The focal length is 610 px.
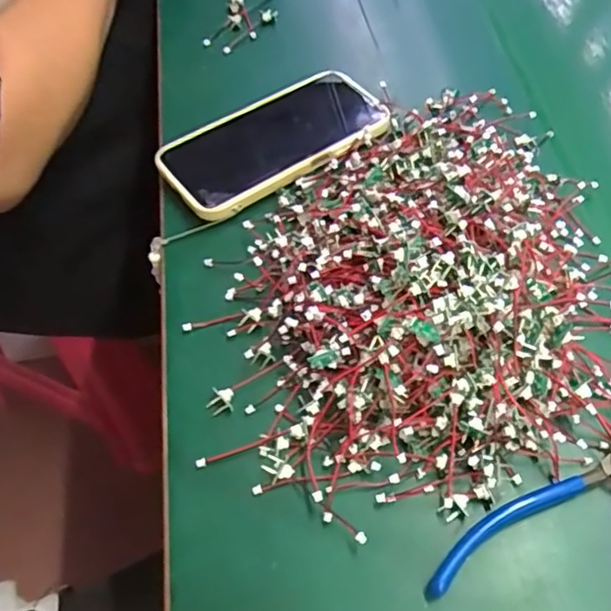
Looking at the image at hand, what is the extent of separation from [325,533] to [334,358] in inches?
3.65

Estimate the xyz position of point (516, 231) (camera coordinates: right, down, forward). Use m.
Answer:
(0.123, -0.043, 0.352)

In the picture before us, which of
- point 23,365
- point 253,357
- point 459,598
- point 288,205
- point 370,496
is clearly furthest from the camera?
point 23,365

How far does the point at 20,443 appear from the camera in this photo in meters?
1.04

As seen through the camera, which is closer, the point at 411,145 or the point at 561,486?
the point at 561,486

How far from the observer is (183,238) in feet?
1.40

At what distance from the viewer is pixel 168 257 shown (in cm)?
42.4

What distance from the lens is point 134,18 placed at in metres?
0.56

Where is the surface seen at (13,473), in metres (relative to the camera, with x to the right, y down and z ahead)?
(-0.487, 0.284, 1.046)

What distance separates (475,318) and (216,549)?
0.593 feet

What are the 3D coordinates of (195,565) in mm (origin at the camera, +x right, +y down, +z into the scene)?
(-56, 133, 308)

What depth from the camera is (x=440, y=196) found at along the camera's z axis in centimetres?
37.9

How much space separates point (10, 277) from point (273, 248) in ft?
1.23

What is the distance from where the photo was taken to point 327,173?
0.44m

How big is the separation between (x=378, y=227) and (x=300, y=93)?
0.18m

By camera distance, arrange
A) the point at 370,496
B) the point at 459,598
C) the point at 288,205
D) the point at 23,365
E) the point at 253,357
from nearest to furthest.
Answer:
the point at 459,598 < the point at 370,496 < the point at 253,357 < the point at 288,205 < the point at 23,365

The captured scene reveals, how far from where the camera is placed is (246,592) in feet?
0.99

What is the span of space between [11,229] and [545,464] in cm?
52.1

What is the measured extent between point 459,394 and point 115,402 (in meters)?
0.78

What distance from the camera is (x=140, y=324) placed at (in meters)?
0.71

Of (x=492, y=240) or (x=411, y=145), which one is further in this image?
(x=411, y=145)

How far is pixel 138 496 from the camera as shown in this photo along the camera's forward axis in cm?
102.4

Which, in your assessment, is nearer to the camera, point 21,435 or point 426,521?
point 426,521
